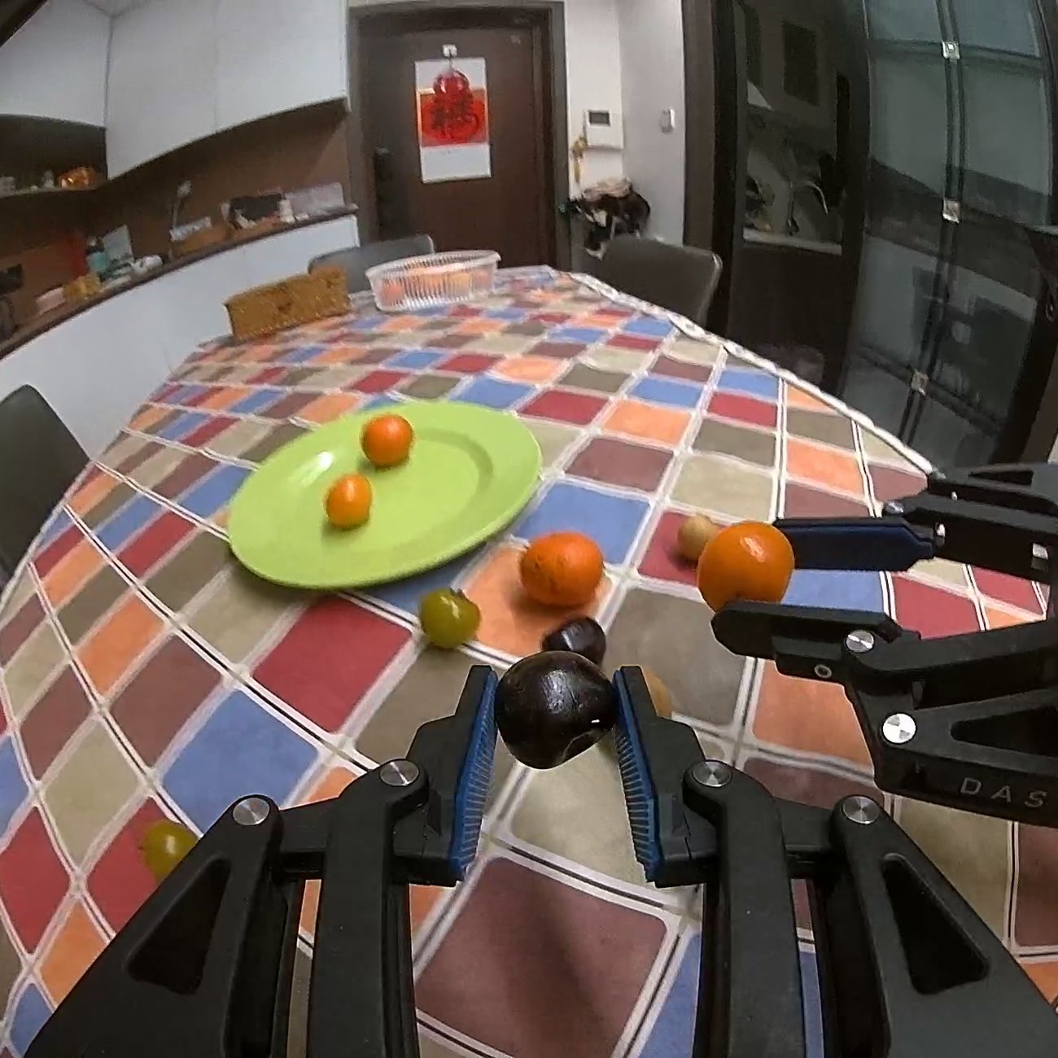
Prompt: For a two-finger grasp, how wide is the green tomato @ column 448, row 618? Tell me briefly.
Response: Looks like 1.0 inches.

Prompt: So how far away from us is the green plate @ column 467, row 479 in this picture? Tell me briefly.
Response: The green plate @ column 467, row 479 sits about 13.2 inches away.

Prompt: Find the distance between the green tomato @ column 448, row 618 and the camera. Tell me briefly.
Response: Around 8.7 inches.

